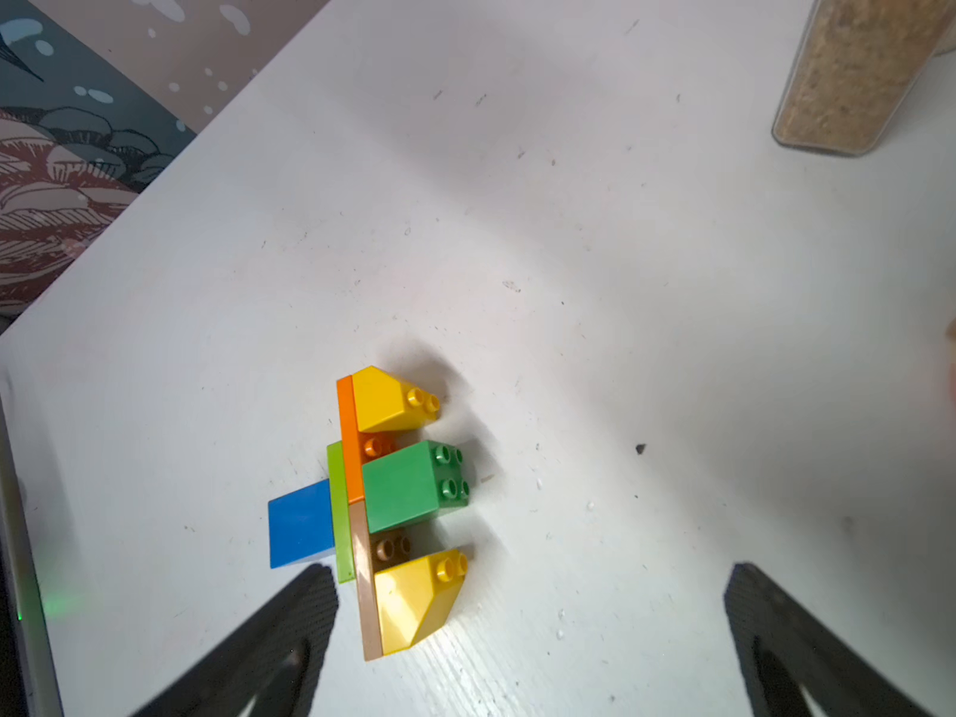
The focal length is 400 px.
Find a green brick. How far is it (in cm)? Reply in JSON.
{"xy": [415, 484], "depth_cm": 19.2}
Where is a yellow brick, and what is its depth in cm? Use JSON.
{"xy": [391, 404], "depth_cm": 20.7}
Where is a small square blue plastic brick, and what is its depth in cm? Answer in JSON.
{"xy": [300, 516], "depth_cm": 20.7}
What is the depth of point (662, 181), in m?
0.24
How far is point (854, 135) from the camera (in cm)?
20.4
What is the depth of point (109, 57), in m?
0.37
